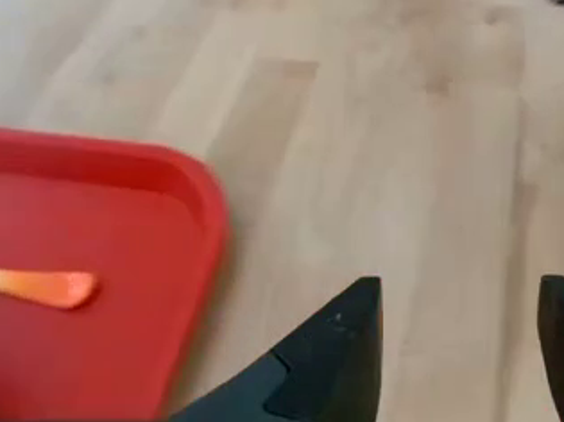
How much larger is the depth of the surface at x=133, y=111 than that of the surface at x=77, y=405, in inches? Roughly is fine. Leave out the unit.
5
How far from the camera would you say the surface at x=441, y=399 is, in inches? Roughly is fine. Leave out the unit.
10
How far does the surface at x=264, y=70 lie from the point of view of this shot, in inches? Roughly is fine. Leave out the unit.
17
